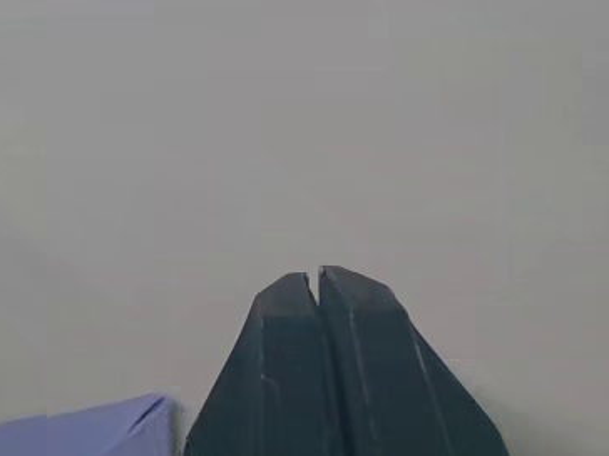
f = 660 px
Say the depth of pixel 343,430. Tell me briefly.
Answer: That's 0.066 metres.
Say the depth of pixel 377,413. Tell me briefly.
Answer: That's 0.065 metres.
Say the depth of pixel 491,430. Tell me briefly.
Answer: That's 0.068 metres.
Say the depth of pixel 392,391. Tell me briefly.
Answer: That's 0.067 metres.
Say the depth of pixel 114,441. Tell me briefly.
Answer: That's 0.106 metres.
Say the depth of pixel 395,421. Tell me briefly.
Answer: That's 0.065 metres.
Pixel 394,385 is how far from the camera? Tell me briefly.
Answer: That's 0.068 metres.
